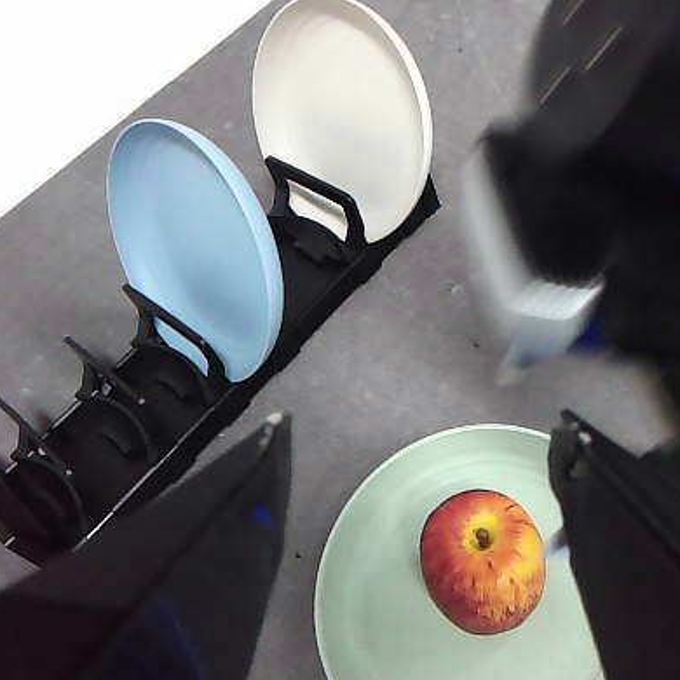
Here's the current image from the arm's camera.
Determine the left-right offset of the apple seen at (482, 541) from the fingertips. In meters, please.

I'd say 0.032 m to the right.

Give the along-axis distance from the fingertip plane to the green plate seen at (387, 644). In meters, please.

Roughly 0.253 m ahead of the tips.

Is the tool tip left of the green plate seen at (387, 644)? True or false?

False

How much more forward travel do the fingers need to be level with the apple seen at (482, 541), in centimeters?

23.7 cm in the pointing direction.

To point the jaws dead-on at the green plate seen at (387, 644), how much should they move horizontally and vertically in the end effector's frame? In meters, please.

It's 0.021 m to the left and 0.297 m down in the gripper's frame.

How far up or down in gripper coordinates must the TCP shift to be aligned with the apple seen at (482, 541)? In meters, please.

The gripper's vertical error to the apple seen at (482, 541), expressed in its own frame, is 0.210 m down.

